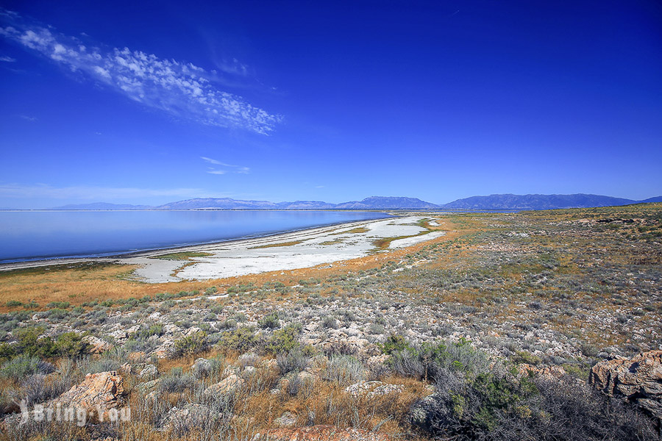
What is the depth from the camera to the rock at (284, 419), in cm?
367.4
